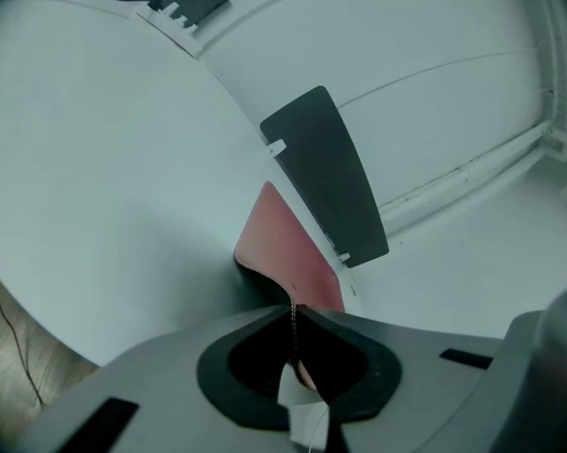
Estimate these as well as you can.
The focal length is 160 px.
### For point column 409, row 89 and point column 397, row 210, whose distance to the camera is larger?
point column 397, row 210

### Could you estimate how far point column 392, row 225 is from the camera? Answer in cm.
68.9

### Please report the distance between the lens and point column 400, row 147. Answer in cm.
53.4

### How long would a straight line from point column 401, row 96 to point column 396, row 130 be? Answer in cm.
13.1

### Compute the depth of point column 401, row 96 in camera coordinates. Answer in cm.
41.5

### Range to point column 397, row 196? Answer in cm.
66.1

